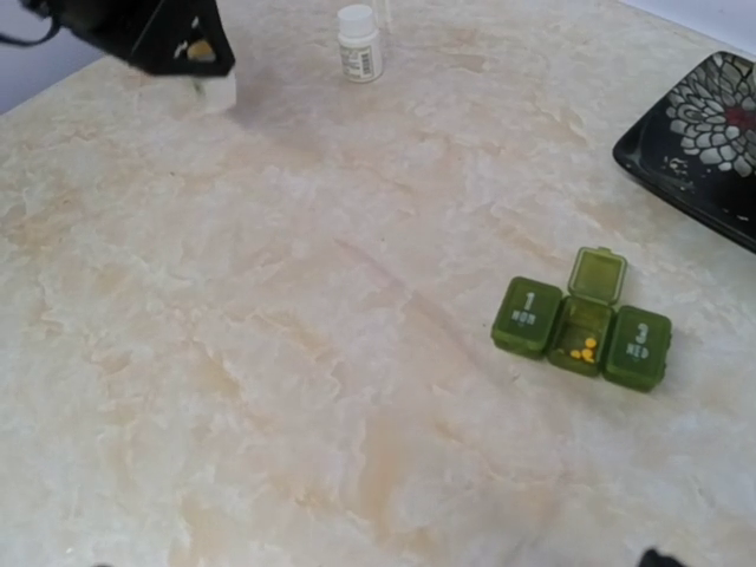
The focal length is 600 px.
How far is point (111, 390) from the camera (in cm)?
33.2
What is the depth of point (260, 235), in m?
0.396
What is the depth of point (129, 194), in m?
0.442
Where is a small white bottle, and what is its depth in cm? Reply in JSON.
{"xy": [360, 53], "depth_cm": 47.4}
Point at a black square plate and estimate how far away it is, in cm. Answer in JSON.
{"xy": [689, 150], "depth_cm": 38.9}
